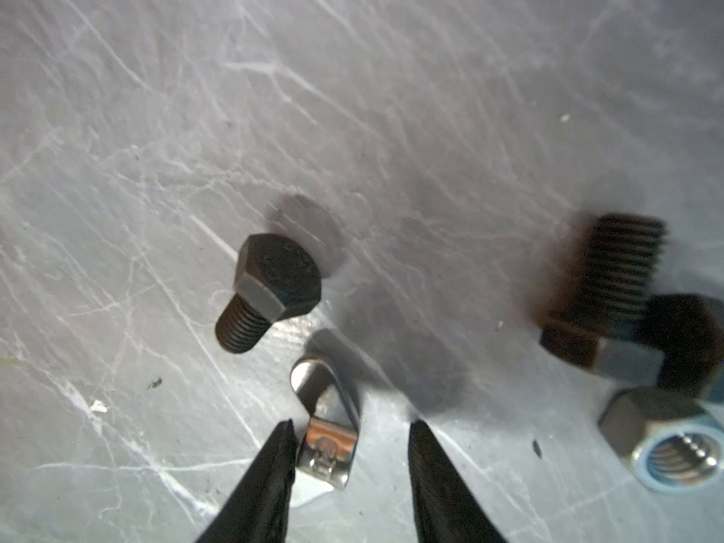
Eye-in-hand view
How far does the grey marble table at (115, 140) lie from the point of view of this shot?
87 mm
how far is it the black bolt at (269, 291) to the silver hex nut at (668, 439)
109 mm
Give me the depth of the silver hex nut at (668, 439).
84 mm
